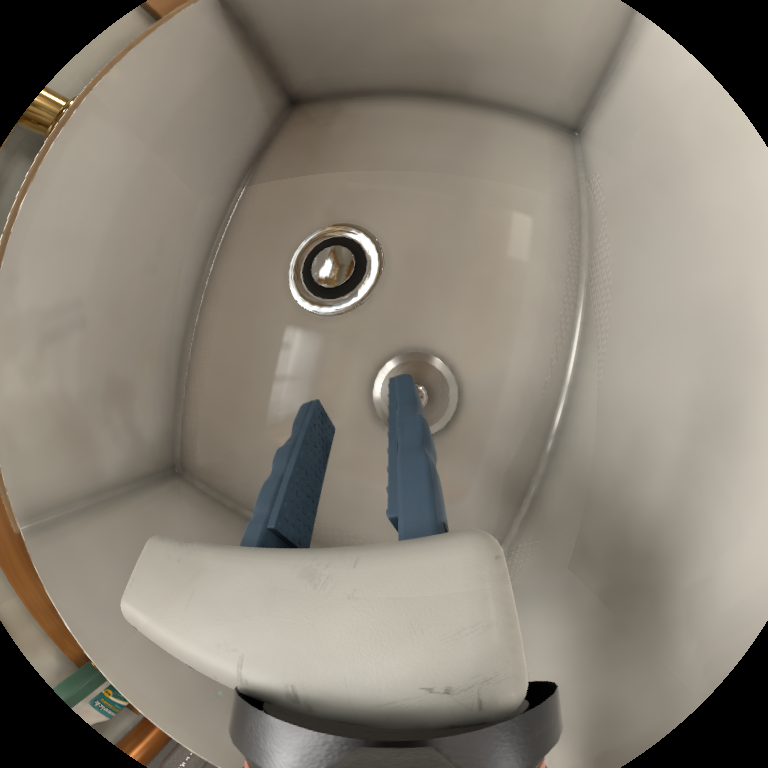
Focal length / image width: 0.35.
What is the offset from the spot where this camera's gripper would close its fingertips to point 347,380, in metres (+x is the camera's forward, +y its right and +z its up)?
(0.088, -0.035, 0.009)

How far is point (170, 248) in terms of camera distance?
0.189 meters

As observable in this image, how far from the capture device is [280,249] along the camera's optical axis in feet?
0.758

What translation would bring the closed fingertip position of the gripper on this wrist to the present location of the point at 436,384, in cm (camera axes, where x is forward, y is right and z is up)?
(6.8, 3.5, 0.5)

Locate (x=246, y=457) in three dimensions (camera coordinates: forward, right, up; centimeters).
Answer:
(24.6, -14.0, -7.5)

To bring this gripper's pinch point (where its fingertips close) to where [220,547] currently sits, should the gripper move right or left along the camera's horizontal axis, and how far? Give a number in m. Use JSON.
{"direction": "left", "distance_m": 0.054}

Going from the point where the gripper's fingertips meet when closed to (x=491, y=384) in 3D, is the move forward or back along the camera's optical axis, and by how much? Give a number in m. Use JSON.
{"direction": "forward", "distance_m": 0.068}

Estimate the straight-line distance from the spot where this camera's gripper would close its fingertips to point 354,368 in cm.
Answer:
9.3

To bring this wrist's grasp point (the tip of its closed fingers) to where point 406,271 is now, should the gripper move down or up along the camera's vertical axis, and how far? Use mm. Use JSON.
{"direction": "up", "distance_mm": 99}

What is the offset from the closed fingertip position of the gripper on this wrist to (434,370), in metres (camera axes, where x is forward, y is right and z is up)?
(0.068, 0.033, 0.016)

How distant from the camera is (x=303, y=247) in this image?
22.5cm

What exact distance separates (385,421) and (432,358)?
62mm

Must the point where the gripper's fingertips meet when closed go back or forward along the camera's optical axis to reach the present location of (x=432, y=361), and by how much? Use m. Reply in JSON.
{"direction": "forward", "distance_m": 0.069}

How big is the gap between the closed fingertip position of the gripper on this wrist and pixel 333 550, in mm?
91

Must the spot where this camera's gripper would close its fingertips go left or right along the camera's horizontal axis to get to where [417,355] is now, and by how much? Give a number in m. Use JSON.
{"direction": "right", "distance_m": 0.021}

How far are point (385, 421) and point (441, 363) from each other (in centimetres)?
6.3

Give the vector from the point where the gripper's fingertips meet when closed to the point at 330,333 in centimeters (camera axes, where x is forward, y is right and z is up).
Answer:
(8.9, -5.1, 4.9)

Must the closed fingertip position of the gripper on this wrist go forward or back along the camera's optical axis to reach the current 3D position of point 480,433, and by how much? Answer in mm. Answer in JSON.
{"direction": "forward", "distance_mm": 71}

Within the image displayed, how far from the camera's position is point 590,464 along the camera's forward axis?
0.444 feet

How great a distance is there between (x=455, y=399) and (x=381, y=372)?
0.062 m
